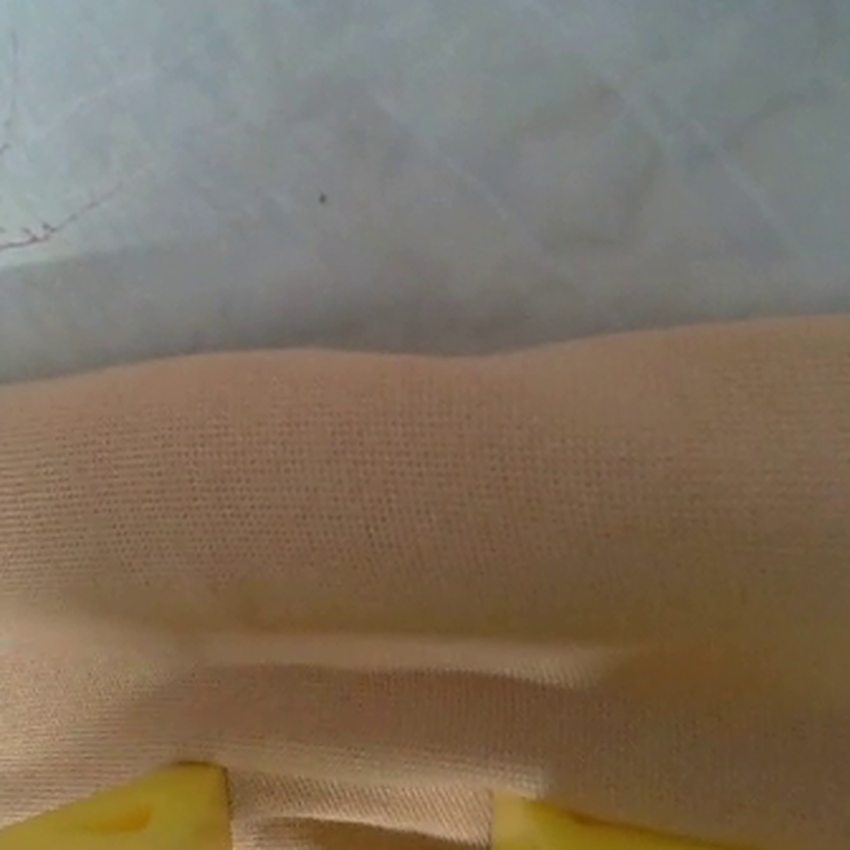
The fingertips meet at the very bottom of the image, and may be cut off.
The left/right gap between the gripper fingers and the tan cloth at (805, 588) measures 0.03 m right.
